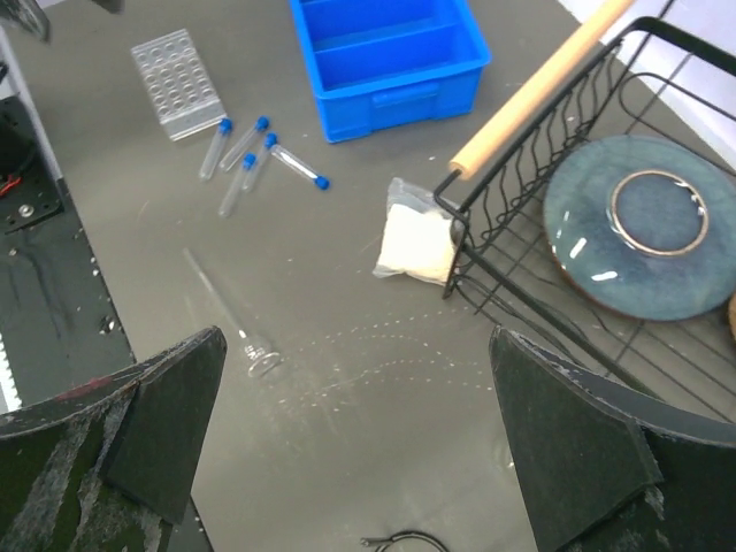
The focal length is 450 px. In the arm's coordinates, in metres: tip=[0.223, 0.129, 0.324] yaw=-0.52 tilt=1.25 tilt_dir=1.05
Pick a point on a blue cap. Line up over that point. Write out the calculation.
Blue cap: pixel (248, 160)
Spot straight below the gripper: (360, 420)
Offset right in the image ≈ -0.135 m
Offset up in the image ≈ 0.298 m
Image right, in the arm's axes = (cos(yaw), sin(yaw)) = (cos(-0.52), sin(-0.52)) = (0.868, -0.497)
Image up, in the arm's axes = (-sin(yaw), cos(yaw)) = (0.497, 0.868)
Move = offset right × image right + offset up × image up = -0.135 × (0.868, -0.497) + 0.298 × (0.497, 0.868) = (0.031, 0.326) m
Goal = tip + move = (0.223, 0.129) + (0.031, 0.326) = (0.254, 0.455) m
Length of the move = √(0.031² + 0.326²) = 0.327 m
Lined up already (within 0.02 m)? 0.327 ≥ 0.02, so no
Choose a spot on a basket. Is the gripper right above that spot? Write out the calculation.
Basket: pixel (681, 362)
Spot straight below the gripper: (360, 420)
Offset right in the image ≈ 0.321 m
Offset up in the image ≈ 0.051 m
Image right, in the arm's axes = (cos(yaw), sin(yaw)) = (cos(-0.52), sin(-0.52)) = (0.868, -0.497)
Image up, in the arm's axes = (-sin(yaw), cos(yaw)) = (0.497, 0.868)
Move = offset right × image right + offset up × image up = 0.321 × (0.868, -0.497) + 0.051 × (0.497, 0.868) = (0.304, -0.115) m
Goal = tip + move = (0.223, 0.129) + (0.304, -0.115) = (0.527, 0.014) m
Length of the move = √(0.304² + (-0.115)²) = 0.325 m
Lined up (within 0.02 m)? 0.325 ≥ 0.02, so no
